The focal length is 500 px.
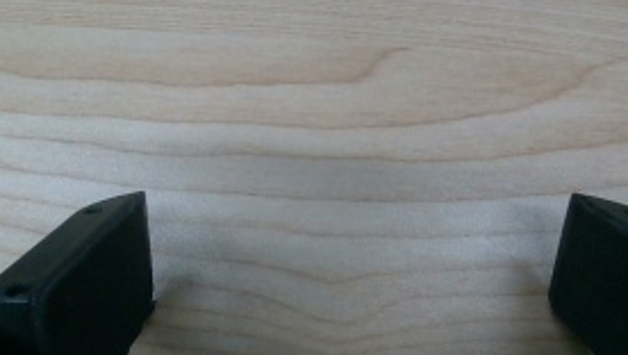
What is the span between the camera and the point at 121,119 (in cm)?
12.4

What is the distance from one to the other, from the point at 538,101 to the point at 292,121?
0.062m

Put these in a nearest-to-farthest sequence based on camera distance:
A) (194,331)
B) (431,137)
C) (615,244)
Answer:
(615,244), (194,331), (431,137)

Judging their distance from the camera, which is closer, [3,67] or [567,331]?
[567,331]

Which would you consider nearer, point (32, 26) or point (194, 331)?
point (194, 331)

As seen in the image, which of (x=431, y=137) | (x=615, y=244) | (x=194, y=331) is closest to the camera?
(x=615, y=244)

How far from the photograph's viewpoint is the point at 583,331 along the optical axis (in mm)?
88

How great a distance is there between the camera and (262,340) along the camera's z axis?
9.7cm

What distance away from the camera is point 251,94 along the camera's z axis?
0.128 m

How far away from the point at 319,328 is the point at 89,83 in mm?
88

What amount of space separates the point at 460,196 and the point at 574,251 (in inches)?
1.29

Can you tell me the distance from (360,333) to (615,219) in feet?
0.162

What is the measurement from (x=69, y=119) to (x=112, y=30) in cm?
3.1

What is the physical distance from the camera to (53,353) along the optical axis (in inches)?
2.32

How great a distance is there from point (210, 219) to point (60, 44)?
2.83 inches

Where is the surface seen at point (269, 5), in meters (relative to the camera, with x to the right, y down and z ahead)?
(-0.013, -0.049, 0.144)

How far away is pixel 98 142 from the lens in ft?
0.396

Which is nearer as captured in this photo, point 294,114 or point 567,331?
point 567,331

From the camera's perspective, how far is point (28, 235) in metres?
0.108

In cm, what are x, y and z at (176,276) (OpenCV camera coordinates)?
(-2.9, 2.1, 10.4)

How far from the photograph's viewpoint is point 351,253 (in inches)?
4.18

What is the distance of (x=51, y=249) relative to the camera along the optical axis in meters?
0.068

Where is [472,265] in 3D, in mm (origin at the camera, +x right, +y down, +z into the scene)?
(33, 19, 105)
